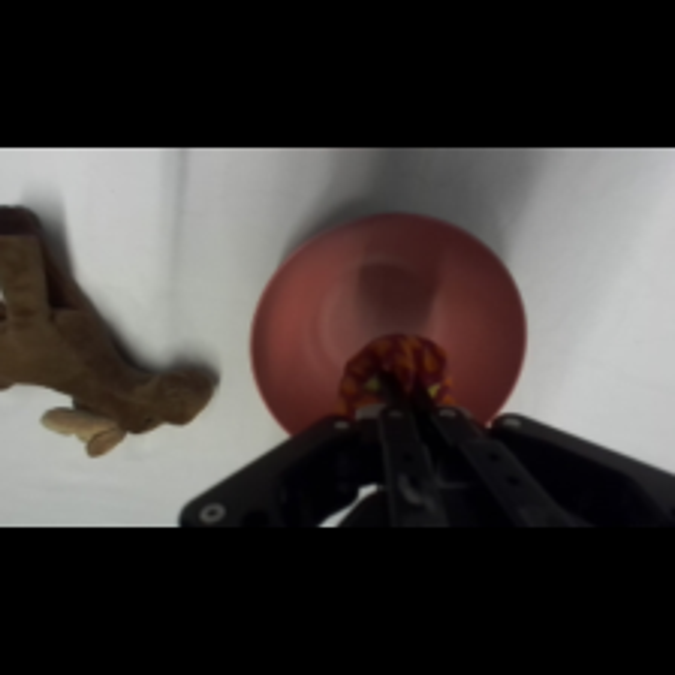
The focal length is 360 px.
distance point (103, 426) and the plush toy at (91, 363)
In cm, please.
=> Just about 4.6 cm.
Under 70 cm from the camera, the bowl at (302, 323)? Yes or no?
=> yes
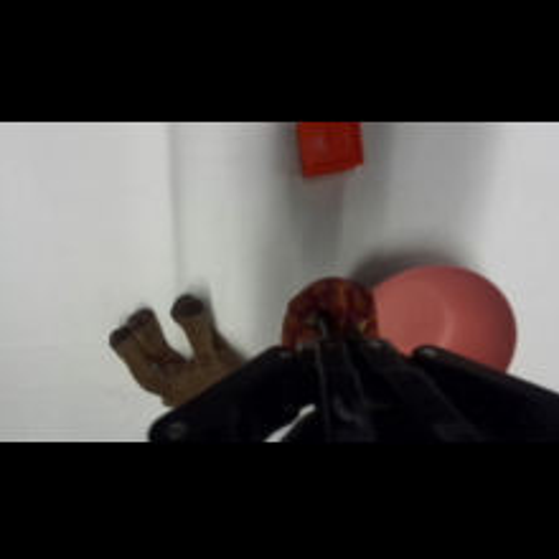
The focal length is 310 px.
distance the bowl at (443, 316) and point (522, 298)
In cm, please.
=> Just about 9.5 cm.
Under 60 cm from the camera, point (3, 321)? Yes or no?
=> yes
